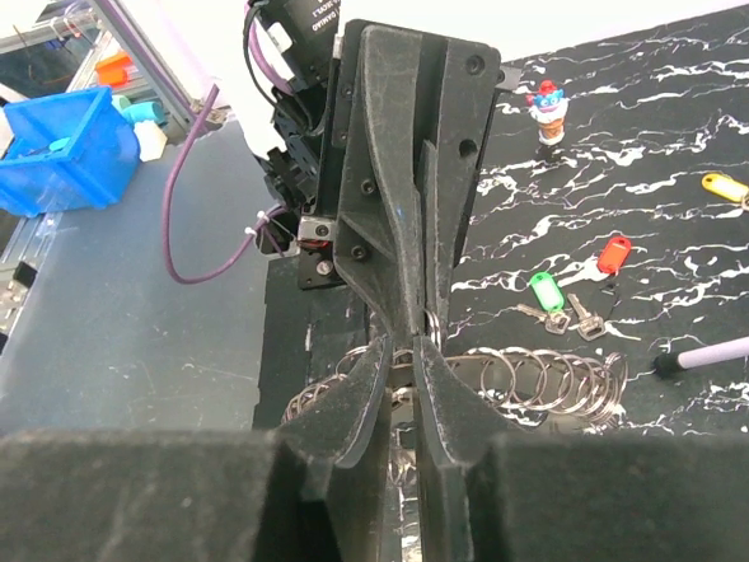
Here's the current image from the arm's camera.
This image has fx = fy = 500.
Which way, left or right, should you tell someone standing in front of the camera and facing it to turn so the silver key near (x=591, y=326) is straight ahead? -> left
Could a small leftward step, from the camera's view, help line the gripper up with the green key near (x=543, y=285)? -> no
